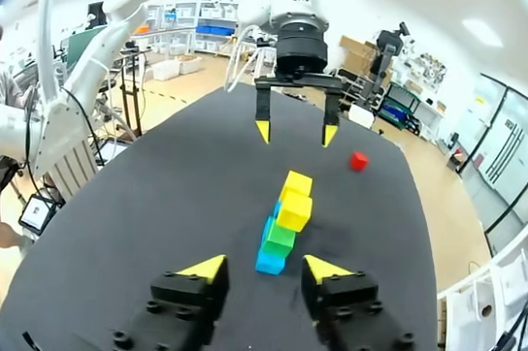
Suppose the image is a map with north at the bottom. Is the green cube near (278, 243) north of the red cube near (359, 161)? Yes
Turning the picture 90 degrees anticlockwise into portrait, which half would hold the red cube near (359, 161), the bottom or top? Top
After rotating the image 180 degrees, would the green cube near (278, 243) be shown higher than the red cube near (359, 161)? Yes
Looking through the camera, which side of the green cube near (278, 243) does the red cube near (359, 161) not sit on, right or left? Left
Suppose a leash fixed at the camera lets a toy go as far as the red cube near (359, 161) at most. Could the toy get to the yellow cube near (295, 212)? Yes
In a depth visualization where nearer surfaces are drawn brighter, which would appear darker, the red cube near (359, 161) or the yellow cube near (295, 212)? The red cube
